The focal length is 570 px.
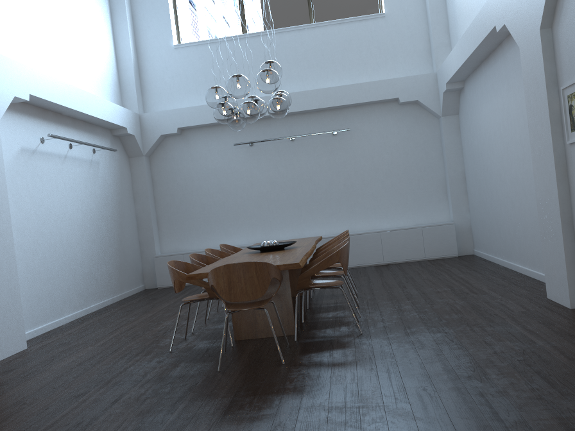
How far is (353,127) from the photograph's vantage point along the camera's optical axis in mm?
10778

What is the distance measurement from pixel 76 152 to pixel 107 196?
1.18 metres

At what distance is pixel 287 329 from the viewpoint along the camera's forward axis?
5.43 m

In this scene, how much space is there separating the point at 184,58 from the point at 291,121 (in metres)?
2.44

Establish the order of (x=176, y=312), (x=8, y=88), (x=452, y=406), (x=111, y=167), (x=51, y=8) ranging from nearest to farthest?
(x=452, y=406) < (x=8, y=88) < (x=176, y=312) < (x=51, y=8) < (x=111, y=167)

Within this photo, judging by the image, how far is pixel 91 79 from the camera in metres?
9.62

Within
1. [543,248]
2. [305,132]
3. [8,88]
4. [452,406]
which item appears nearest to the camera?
[452,406]

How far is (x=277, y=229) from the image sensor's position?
11.0 m

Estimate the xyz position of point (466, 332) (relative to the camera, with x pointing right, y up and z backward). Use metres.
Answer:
(1.49, -0.98, -4.76)

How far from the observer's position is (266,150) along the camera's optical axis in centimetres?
1095

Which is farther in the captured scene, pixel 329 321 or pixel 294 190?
pixel 294 190

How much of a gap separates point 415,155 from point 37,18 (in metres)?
6.69

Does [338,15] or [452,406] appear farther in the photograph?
[338,15]

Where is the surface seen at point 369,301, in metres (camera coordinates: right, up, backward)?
(0.97, -1.02, -6.74)

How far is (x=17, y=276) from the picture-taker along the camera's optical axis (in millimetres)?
6300

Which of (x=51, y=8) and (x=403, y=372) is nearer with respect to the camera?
(x=403, y=372)

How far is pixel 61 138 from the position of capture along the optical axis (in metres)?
7.83

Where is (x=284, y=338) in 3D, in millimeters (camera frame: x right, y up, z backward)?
(-27, -1154, -5310)

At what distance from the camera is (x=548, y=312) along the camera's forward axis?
5.15 meters

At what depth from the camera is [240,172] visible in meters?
11.0

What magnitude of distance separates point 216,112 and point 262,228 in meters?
5.03

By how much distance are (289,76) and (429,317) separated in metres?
6.64

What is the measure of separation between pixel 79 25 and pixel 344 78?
4.75 meters
